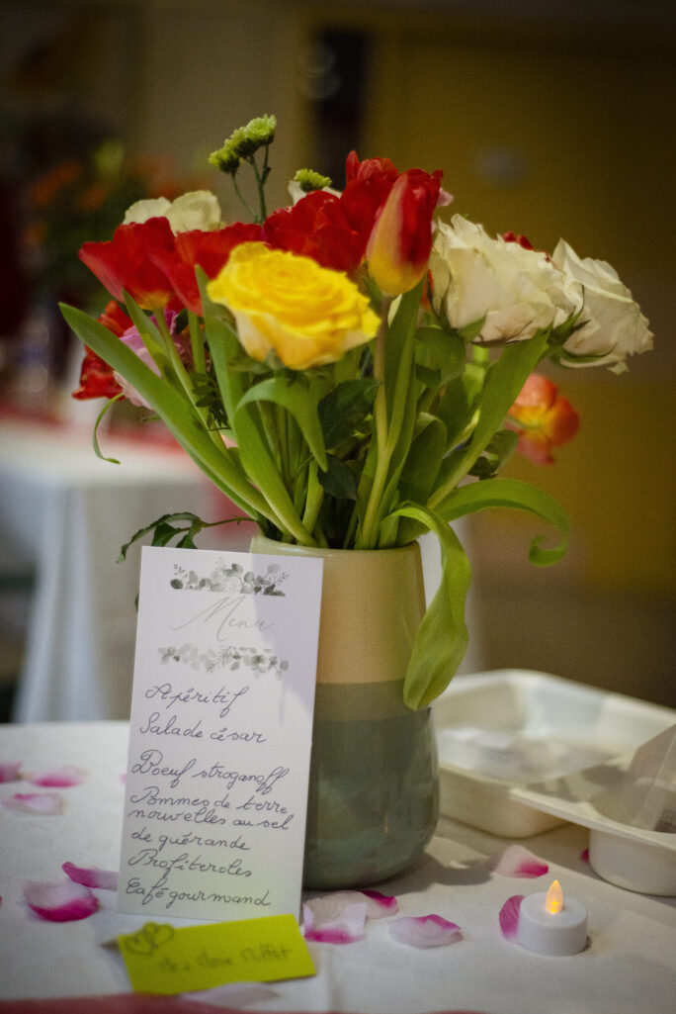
How far does the led tea light candle lie from the point of view of this shot? [cm] Just the number.
=> 83.8
The spot at (417, 726) to the handwritten note on yellow card located at (214, 955), how far? [cm] Just the number.
=> 16.9
Find the distance between the menu card located at (221, 735) and the camera. [cm] Just the number.
=> 85.7
Depth reading at the green leaf located at (171, 413)? [cm] Just the number.
=> 86.9
In this picture, how far from the camera is the green stem located at (394, 413)? [cm] Just the number.
=> 85.6
Give me the depth of the handwritten note on yellow card located at (214, 955). [cm] Just the number.
=> 81.7
What's the camera depth reading for the flower bouquet located at (350, 360)? [cm] Just the number.
=> 87.4
